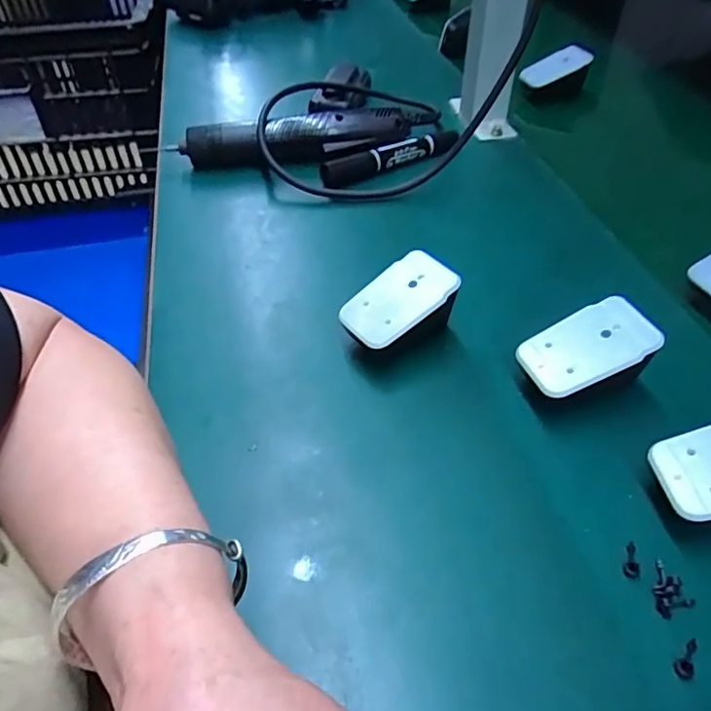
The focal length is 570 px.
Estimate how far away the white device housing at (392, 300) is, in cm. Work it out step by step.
Opposite edges: (352, 337), (443, 264)
Real span ≈ 7.0 cm
Apparent span = sqrt((443 - 352)^2 + (337 - 264)^2) = 117 px
Depth = focal length * real span / apparent span = 570 * 7.0 / 117 = 34.1 cm
